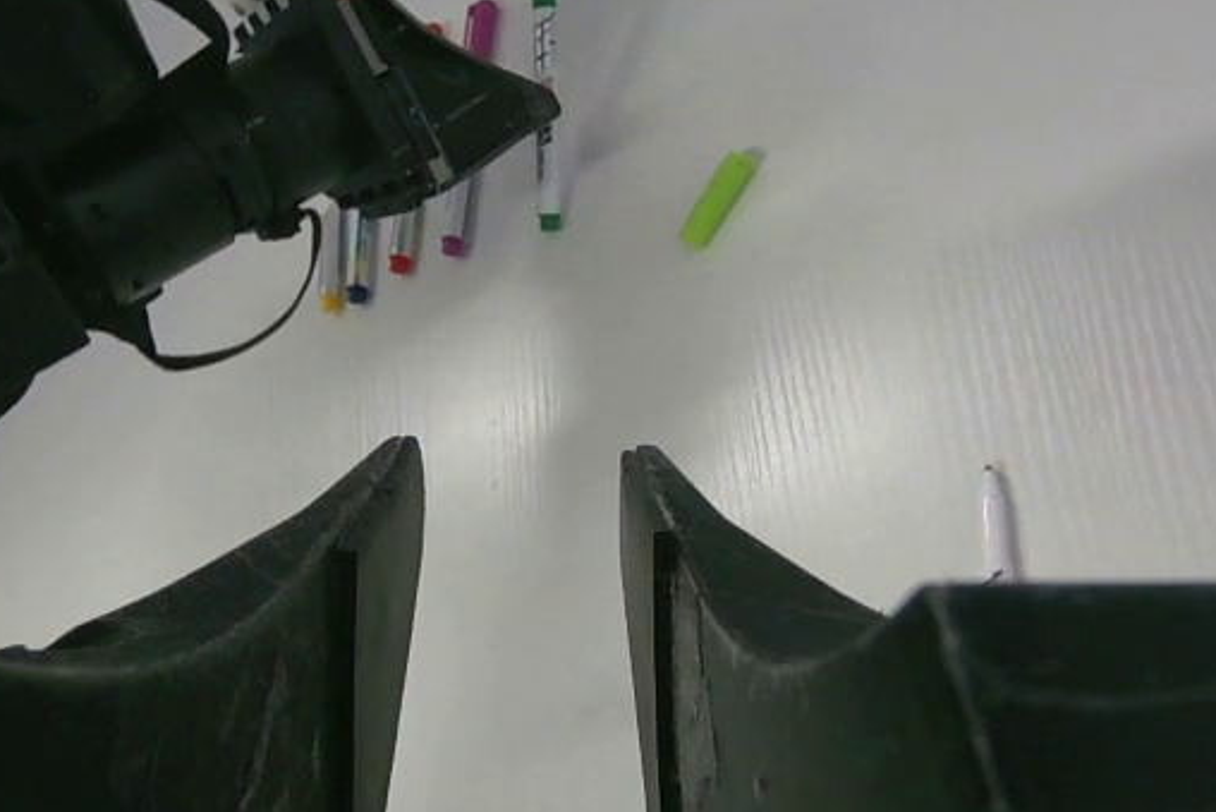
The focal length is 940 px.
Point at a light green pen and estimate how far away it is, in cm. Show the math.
Pixel: (736, 171)
Edge pixels: (687, 246), (750, 149)
Size in the image = sqrt((750 - 687)**2 + (246 - 149)**2) = 116 px
Physical size ~ 4.6 cm
Distance from the camera = focal length * physical size / size in the image = 940 * 4.6 / 116 = 37.3 cm
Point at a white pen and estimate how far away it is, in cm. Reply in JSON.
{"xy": [1001, 554], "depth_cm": 29.3}
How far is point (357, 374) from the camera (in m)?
0.480
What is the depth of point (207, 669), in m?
0.064
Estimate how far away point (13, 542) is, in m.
0.624
